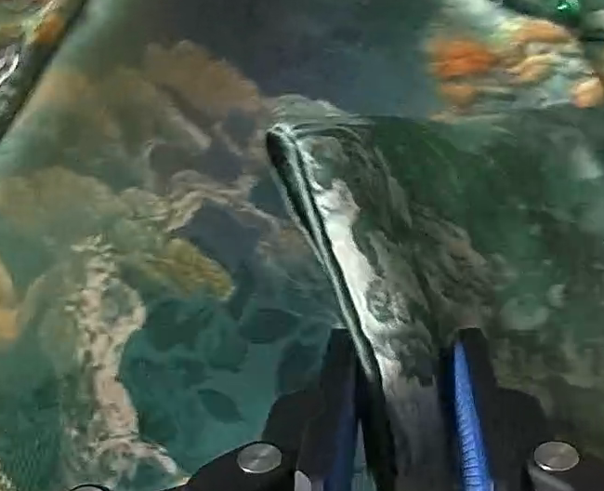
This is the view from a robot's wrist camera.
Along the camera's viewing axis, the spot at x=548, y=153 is 14.4 centimeters out.
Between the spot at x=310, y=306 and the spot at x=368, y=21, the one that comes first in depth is the spot at x=310, y=306.
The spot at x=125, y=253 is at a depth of 11.9 centimeters.
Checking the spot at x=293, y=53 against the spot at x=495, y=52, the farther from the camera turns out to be the spot at x=495, y=52.
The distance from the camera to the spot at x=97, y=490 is 7.3 centimeters.
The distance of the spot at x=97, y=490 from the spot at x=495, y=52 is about 18.3 centimeters.
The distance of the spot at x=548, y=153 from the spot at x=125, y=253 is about 11.1 centimeters.
